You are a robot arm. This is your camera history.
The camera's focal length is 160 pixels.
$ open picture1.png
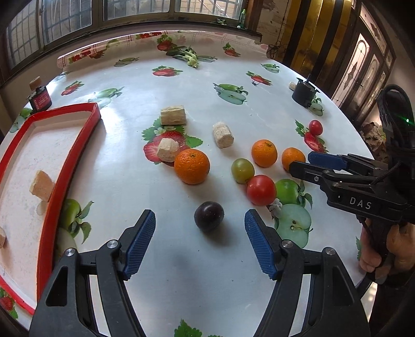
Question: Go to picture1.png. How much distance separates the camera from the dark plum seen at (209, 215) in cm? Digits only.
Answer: 12.9

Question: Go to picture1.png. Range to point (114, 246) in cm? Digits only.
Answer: 6.9

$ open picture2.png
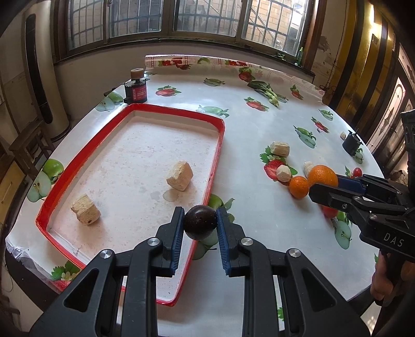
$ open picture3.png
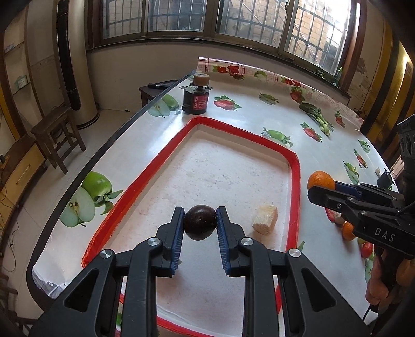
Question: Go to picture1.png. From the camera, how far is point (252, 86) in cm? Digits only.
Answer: 34.1

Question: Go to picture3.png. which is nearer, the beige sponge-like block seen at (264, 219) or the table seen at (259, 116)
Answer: beige sponge-like block

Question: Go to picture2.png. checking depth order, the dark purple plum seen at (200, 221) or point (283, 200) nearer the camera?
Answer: dark purple plum seen at (200, 221)

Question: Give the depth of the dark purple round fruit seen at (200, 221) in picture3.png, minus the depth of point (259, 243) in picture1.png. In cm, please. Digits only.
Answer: 2.3

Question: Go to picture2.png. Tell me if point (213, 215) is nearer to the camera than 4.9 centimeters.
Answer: no

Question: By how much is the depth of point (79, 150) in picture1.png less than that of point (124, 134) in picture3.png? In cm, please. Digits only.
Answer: 9.0

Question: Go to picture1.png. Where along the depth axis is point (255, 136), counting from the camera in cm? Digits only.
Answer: 22.8

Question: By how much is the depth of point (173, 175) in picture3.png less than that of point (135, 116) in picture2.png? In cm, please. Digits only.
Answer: 9.0

